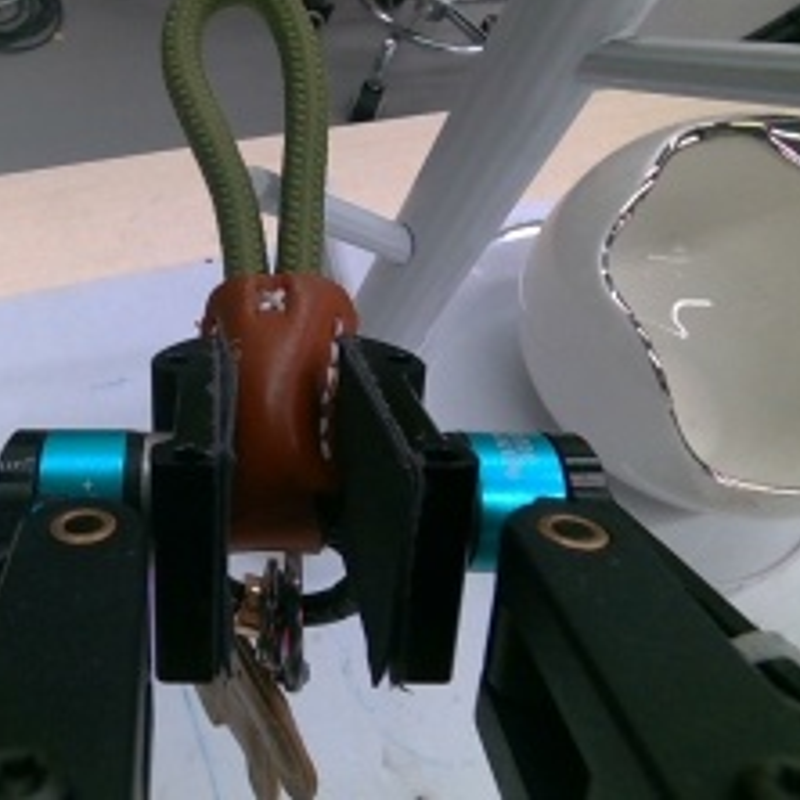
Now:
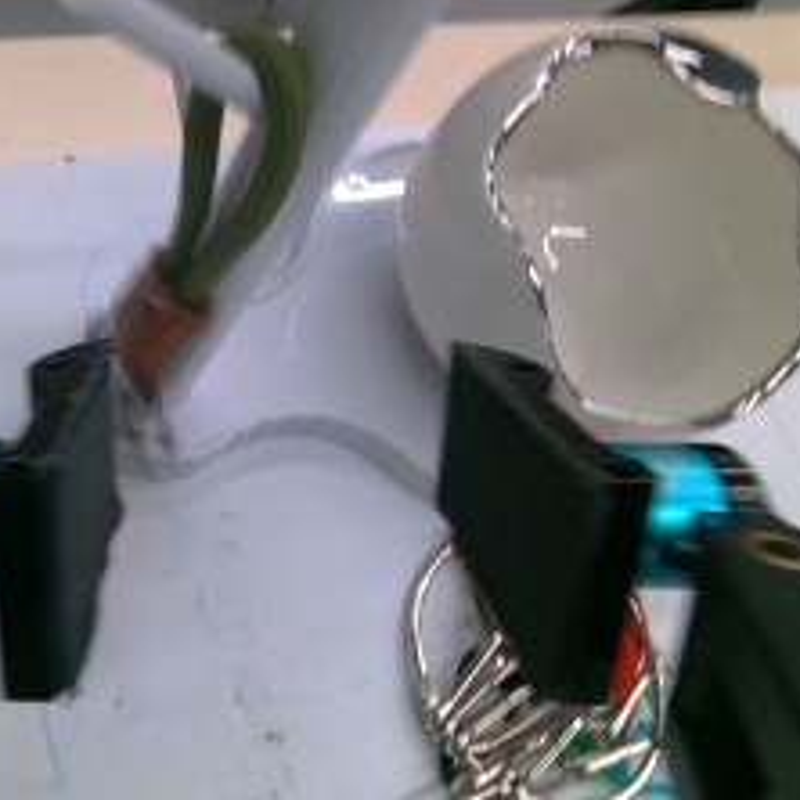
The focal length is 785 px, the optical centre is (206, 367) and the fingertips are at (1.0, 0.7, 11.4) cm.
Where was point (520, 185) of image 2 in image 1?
[638, 264]
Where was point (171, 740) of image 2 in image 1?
[326, 798]
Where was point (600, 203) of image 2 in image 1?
[724, 274]
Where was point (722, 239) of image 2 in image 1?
out of view
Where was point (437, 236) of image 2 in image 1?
[556, 314]
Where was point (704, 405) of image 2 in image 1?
out of view
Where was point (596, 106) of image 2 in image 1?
[710, 187]
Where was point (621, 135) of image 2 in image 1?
[740, 208]
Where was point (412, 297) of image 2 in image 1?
[533, 370]
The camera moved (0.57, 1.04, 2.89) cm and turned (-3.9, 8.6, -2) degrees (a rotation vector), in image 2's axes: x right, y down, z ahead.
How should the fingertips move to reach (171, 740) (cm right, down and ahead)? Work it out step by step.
Match in image 1: (326, 798)
Lens distortion: small, but the shift is too small to rely on once the turn is undone
Estimated depth ≈ 21.8 cm
Right of the camera = (x − centre x) × depth ÷ focal length = (171 − 206) × 21.8 ÷ 785 = -1.0 cm
Down from the camera = (y − centre y) × depth ÷ focal length = (740 − 367) × 21.8 ÷ 785 = 10.4 cm
Offset = (right, down, depth) − fingertips = (-1.0, 10.4, 21.8) − (1.0, 0.7, 11.4) = (-2.0, 9.7, 10.4) cm
Would closing now pinch that exact spot? no
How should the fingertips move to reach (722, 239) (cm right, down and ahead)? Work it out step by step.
Match in image 1: out of view, so can't triangulate
Estimated depth ≈ 27.4 cm
Right of the camera ≈ 18.2 cm
Down from the camera ≈ -4.5 cm
Offset = (right, down, depth) − fingertips = (18.2, -4.5, 27.4) − (1.0, 0.7, 11.4) = (17.2, -5.2, 16.0) cm
Would closing now pinch that exact spot? no
